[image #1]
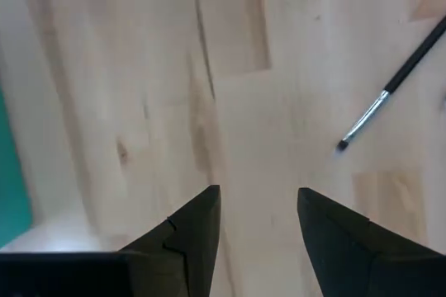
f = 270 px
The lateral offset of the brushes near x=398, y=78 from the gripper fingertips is 0.092 metres right.
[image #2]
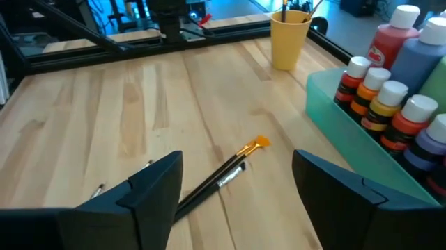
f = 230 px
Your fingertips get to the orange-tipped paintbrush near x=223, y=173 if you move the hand 0.008 metres left, 0.119 metres down and 0.171 metres forward.
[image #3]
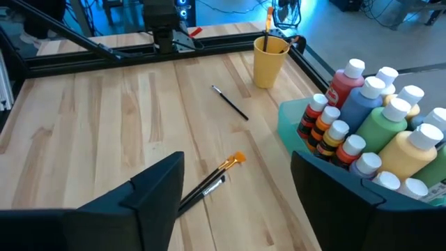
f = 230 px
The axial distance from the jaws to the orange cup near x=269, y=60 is 0.436 metres.
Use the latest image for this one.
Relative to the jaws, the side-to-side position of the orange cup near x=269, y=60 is 0.097 metres right.
